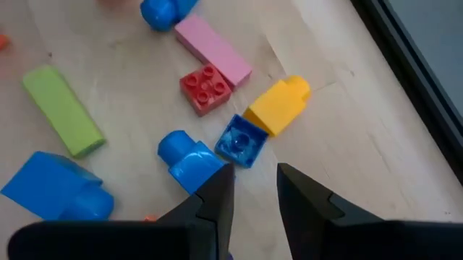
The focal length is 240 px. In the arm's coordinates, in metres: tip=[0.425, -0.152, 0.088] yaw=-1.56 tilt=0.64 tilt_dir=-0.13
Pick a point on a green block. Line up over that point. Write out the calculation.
Green block: at (45, 84)
Where the gripper would land: (234, 181)
Error right in the picture ~ -0.147 m
Error up in the picture ~ 0.071 m
Picture right, in the arm's axes = (cos(yaw), sin(yaw)) = (cos(-1.56), sin(-1.56)) = (0.011, -1.000)
Picture up, in the arm's axes = (-sin(yaw), cos(yaw)) = (1.000, 0.011)
Move = error right * picture right + error up * picture up = -0.147 * (0.011, -1.000) + 0.071 * (1.000, 0.011) = (0.069, 0.148) m
New position = tip + move = (0.425, -0.152) + (0.069, 0.148) = (0.494, -0.004) m
Distance to move = sqrt(0.069**2 + 0.148**2) = 0.163 m
Lined up already (within 0.02 m)? 0.163 >= 0.02, so no
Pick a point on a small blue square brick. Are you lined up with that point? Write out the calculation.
Small blue square brick: at (243, 138)
Where the gripper would land: (234, 181)
Error right in the picture ~ 0.004 m
Error up in the picture ~ 0.032 m
Picture right, in the arm's axes = (cos(yaw), sin(yaw)) = (cos(-1.56), sin(-1.56)) = (0.011, -1.000)
Picture up, in the arm's axes = (-sin(yaw), cos(yaw)) = (1.000, 0.011)
Move = error right * picture right + error up * picture up = 0.004 * (0.011, -1.000) + 0.032 * (1.000, 0.011) = (0.032, -0.004) m
New position = tip + move = (0.425, -0.152) + (0.032, -0.004) = (0.457, -0.156) m
Distance to move = sqrt(0.032**2 + (-0.004)**2) = 0.032 m
Lined up (within 0.02 m)? 0.032 >= 0.02, so no
